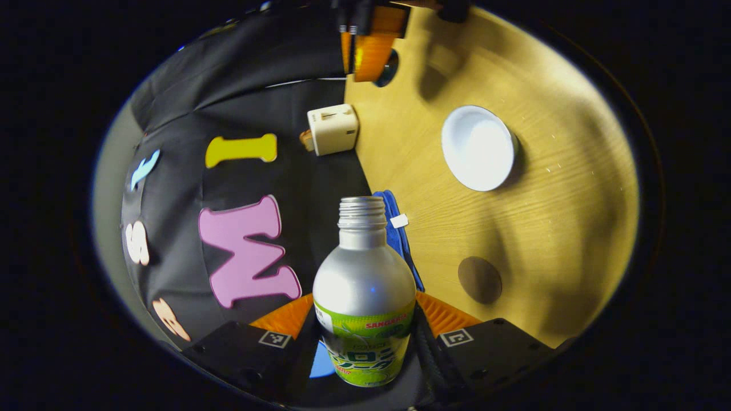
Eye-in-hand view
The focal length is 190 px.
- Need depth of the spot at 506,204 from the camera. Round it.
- 17 centimetres
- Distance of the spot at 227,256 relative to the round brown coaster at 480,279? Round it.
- 65 centimetres
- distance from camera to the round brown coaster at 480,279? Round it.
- 24 centimetres
